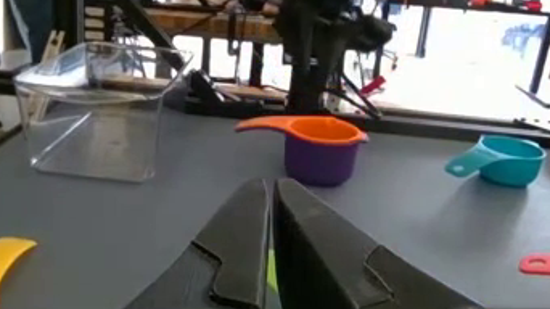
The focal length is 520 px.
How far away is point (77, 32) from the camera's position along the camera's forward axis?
0.712 m

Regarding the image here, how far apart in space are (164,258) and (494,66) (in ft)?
13.592

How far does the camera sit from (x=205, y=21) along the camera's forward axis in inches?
68.94

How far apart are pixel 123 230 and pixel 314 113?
0.373 meters

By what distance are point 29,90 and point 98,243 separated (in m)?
0.169

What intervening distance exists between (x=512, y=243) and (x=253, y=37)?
1.337 meters

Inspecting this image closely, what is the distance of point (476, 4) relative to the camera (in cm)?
376.9

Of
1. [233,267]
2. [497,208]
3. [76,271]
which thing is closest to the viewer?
[233,267]

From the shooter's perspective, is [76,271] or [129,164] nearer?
[76,271]

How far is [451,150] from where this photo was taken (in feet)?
2.361

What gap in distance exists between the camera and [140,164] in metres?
0.522

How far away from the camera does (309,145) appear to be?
548 mm

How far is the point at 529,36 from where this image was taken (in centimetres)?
401.6

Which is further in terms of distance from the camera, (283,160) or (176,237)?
(283,160)

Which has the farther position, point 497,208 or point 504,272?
point 497,208

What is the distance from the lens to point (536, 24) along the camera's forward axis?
3987 mm

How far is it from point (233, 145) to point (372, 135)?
206mm

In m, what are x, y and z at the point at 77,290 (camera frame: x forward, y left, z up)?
(0.364, 0.139, -0.095)

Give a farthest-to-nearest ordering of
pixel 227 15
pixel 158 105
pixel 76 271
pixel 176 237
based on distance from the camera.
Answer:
pixel 227 15 → pixel 158 105 → pixel 176 237 → pixel 76 271

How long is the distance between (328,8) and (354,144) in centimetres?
16.2

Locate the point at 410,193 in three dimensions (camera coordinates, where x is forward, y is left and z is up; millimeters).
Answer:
(579, -144, -41)

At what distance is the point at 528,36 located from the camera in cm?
401.4

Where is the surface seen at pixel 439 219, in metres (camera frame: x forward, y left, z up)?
(0.528, -0.158, -0.062)
